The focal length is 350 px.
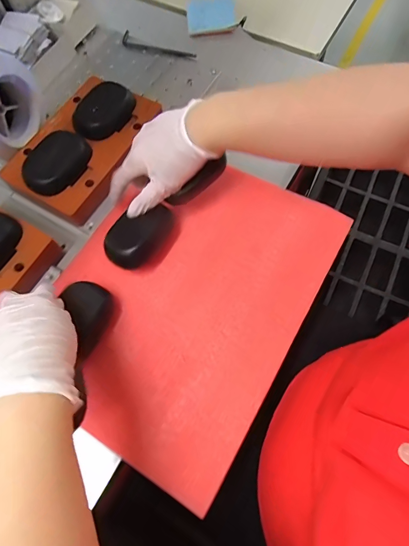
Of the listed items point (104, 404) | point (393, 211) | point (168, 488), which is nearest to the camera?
point (168, 488)

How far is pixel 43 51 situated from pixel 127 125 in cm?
20.6

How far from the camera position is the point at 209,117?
1.052 feet

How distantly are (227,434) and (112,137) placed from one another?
1.219ft

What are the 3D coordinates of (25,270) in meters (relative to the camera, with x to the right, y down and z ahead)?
(-0.195, -0.002, 0.381)

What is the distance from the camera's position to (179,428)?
13.25 inches

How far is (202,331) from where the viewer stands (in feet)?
1.220

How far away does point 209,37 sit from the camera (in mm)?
555

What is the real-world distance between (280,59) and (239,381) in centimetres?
48.3

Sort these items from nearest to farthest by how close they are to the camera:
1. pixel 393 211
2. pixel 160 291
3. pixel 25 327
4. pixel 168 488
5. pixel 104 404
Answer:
pixel 25 327 < pixel 168 488 < pixel 104 404 < pixel 160 291 < pixel 393 211

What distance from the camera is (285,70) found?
544mm

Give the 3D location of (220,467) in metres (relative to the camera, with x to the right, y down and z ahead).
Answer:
(0.014, 0.176, 0.315)

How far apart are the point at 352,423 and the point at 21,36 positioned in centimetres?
60.8

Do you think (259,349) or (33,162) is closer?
(259,349)

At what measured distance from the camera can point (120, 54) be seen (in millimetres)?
542

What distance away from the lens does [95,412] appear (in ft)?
1.134

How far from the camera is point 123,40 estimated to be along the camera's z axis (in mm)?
553

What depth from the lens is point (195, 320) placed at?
1.239 feet

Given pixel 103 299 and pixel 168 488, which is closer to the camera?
pixel 168 488

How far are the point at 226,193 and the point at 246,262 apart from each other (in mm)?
92

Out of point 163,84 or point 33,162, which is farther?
point 163,84

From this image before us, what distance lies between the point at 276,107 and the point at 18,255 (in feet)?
1.001

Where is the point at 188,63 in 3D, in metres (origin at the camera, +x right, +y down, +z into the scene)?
(-0.024, -0.312, 0.521)
